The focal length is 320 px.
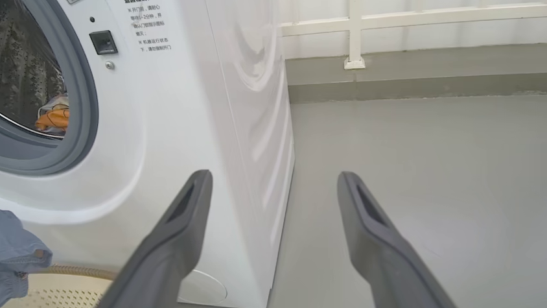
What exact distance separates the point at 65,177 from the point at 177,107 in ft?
0.698

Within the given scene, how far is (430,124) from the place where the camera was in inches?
31.25

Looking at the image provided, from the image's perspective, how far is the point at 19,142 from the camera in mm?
409

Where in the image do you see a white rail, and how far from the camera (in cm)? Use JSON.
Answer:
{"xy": [466, 12], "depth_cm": 83.7}

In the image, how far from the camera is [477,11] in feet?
2.732

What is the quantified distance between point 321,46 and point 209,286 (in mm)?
792

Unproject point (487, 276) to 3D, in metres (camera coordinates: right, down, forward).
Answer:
(0.317, 0.181, 0.486)

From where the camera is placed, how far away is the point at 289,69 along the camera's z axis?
998 mm

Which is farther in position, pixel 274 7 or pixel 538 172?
pixel 538 172

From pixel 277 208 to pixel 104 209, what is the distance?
27.2 centimetres

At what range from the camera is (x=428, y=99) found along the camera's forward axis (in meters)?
0.879

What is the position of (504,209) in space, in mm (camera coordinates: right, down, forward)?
(409, 97, 573)

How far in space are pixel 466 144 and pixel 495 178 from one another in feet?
0.368

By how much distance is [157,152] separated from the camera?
1.009ft

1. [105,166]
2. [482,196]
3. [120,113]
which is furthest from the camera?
[482,196]

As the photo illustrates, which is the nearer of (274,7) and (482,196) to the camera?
(274,7)

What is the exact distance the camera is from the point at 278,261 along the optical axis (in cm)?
55.9

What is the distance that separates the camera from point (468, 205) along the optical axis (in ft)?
1.937
